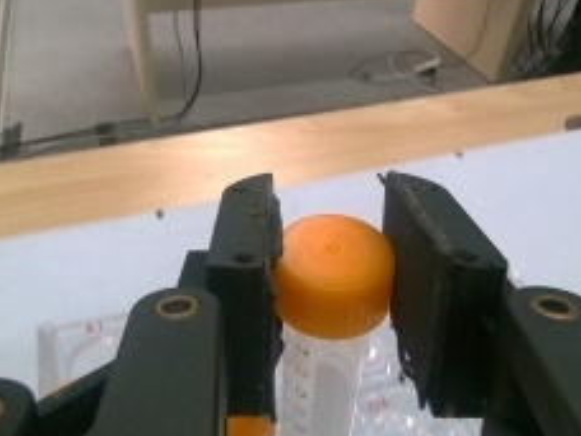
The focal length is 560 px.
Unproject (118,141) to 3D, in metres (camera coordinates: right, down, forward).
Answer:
(-0.482, -0.214, 1.533)

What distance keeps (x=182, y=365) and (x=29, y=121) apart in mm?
1747

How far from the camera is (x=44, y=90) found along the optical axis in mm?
1744

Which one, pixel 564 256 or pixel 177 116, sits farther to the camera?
pixel 177 116

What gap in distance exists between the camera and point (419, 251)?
0.09 metres

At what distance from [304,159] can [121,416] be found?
0.34 m

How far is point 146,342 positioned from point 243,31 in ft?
7.20

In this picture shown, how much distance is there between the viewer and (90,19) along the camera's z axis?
2.16m

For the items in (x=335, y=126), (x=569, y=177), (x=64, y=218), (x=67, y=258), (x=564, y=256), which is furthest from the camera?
(x=335, y=126)

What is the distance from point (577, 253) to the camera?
307 mm

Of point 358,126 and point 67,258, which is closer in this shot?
point 67,258

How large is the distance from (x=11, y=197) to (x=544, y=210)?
1.075ft

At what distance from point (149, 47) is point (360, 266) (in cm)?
151.9

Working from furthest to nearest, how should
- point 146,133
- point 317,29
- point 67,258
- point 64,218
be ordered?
point 317,29
point 146,133
point 64,218
point 67,258

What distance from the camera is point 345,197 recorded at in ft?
1.09

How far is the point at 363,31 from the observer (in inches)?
85.76

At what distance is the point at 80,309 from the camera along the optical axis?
0.849 ft

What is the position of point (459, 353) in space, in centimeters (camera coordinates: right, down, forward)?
(2.4, 1.9, 8.0)

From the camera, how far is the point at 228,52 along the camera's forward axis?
198.0 centimetres

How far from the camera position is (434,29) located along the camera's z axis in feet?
7.14

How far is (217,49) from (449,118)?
167.7cm

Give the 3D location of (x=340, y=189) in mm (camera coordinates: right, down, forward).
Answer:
(30, -17, 336)

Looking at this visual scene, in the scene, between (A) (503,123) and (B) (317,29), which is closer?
(A) (503,123)
